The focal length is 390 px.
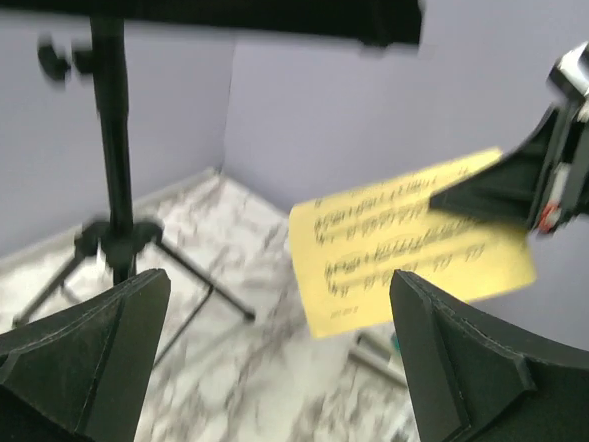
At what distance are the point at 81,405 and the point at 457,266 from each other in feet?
1.011

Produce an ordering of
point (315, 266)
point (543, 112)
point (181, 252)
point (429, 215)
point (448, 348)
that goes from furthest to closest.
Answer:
point (181, 252)
point (543, 112)
point (315, 266)
point (429, 215)
point (448, 348)

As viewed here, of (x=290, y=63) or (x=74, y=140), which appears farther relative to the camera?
(x=290, y=63)

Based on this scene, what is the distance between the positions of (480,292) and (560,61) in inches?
8.09

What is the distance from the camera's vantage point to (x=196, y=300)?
0.649 metres

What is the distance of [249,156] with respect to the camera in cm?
93.0

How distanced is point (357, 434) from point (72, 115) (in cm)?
63.7

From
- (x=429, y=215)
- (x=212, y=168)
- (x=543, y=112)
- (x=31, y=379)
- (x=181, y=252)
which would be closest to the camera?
(x=31, y=379)

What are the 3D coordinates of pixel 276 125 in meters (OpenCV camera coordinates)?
(-0.038, -0.204, 0.844)

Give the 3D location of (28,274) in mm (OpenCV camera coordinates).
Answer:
(-426, 86, 621)

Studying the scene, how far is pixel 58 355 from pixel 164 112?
0.752 metres

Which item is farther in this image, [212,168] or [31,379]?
[212,168]

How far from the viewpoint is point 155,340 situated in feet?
0.435

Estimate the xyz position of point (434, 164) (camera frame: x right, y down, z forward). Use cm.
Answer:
(24.0, -9.6, 67.1)

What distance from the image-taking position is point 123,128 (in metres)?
0.294

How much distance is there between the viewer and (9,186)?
58.7 centimetres

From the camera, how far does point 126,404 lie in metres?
0.110

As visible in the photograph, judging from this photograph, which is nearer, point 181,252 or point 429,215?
point 429,215

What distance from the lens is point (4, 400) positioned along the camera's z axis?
0.065 metres

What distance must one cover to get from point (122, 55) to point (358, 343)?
0.524 metres

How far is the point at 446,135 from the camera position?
0.640m

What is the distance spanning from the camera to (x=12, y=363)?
67 millimetres

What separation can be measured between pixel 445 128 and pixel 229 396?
0.526 metres
